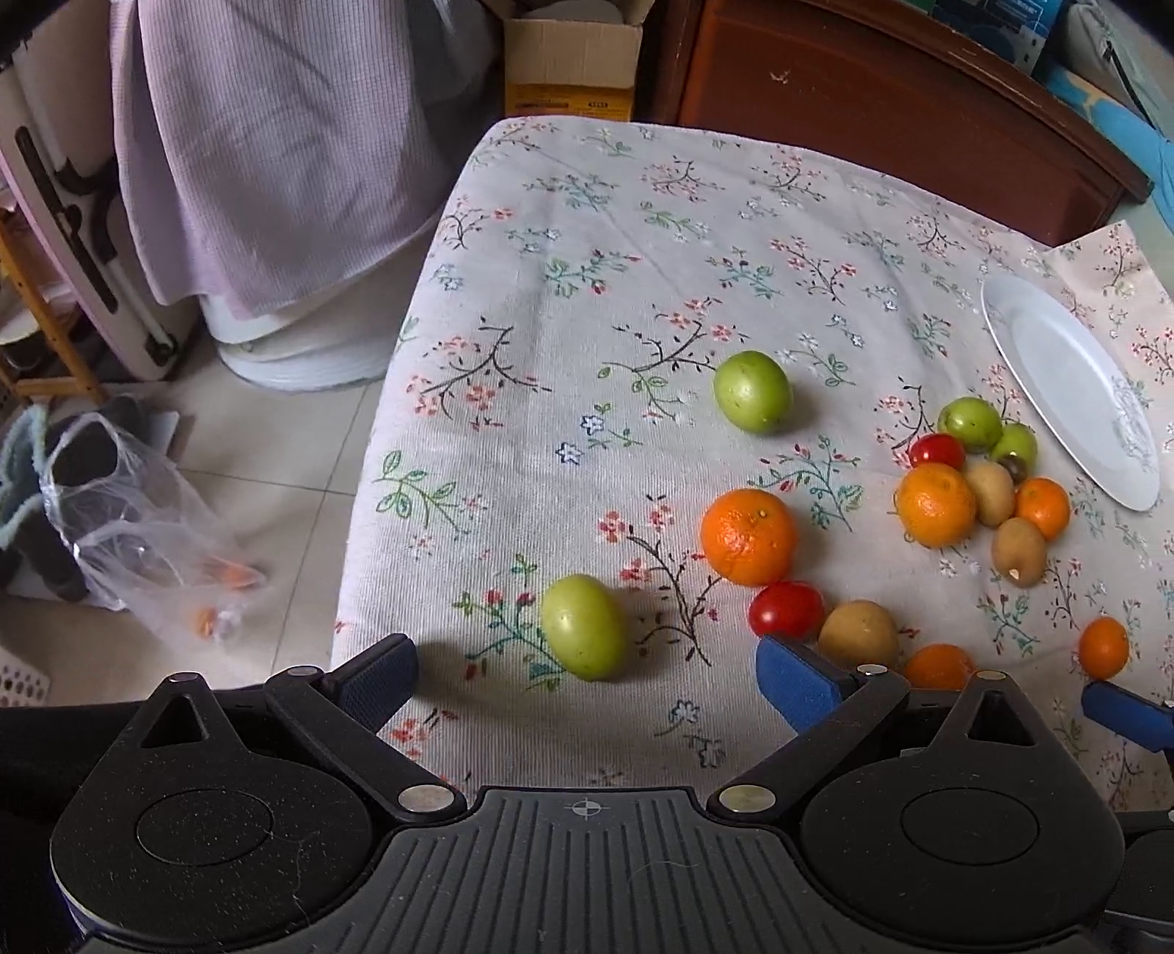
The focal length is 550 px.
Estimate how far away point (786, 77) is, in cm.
28.7
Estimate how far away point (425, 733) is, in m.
0.14
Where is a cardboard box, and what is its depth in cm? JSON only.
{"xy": [569, 66], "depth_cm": 38.3}
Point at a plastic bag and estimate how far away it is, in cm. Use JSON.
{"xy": [139, 529], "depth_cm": 31.2}
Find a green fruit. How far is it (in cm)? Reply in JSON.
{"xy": [585, 615], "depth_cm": 14.7}
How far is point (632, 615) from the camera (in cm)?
17.0
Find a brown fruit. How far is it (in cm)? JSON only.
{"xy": [858, 632], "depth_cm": 15.3}
